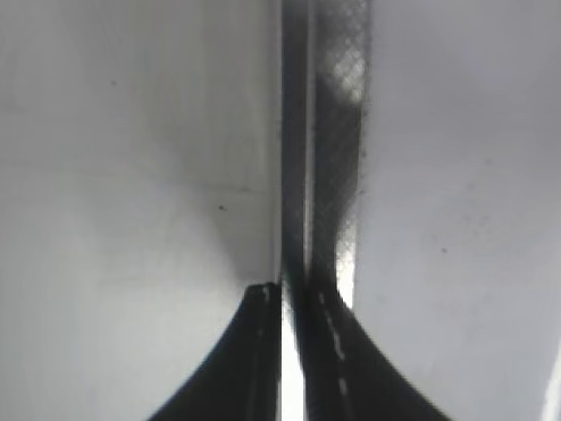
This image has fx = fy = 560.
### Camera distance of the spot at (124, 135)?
11.0 centimetres.

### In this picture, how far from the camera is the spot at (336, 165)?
11.5 centimetres.

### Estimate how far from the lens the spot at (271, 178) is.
11.6 centimetres.

